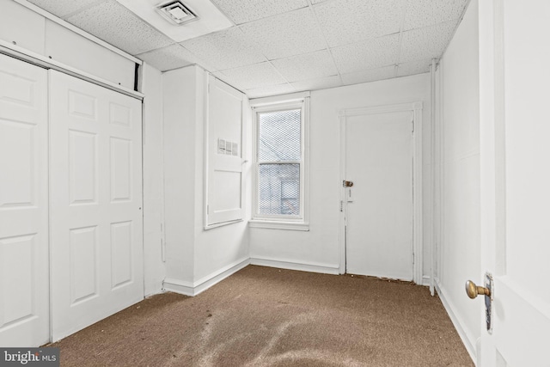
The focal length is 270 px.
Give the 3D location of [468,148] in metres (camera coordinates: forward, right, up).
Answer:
(2.03, 1.47, 0.27)

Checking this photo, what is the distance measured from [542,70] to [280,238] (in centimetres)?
362

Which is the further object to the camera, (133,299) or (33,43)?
(133,299)

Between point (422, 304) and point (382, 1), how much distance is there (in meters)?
2.74

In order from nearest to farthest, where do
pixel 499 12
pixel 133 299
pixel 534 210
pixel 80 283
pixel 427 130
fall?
pixel 534 210
pixel 499 12
pixel 80 283
pixel 133 299
pixel 427 130

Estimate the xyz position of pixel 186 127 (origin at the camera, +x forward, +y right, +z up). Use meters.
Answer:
(3.02, -0.99, 0.63)

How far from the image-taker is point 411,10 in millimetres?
2080

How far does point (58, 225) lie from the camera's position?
6.96 ft

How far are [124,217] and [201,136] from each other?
46.5 inches

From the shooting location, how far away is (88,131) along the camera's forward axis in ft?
7.69

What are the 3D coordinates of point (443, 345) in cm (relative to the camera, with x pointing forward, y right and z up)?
(201, 126, -121)

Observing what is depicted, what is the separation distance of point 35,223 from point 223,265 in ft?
6.71

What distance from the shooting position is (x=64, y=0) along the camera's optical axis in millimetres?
1934

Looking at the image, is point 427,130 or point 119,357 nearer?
point 119,357

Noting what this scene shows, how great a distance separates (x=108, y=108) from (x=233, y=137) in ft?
5.12

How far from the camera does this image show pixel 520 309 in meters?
0.63

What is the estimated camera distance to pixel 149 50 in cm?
266

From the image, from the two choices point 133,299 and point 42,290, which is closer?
point 42,290

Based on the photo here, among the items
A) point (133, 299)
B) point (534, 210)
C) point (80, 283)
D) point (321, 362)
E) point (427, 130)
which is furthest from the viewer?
point (427, 130)

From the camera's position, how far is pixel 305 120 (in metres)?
3.85

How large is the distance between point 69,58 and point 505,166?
2.95 meters

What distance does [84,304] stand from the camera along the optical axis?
2.30 meters

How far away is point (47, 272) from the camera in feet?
6.77
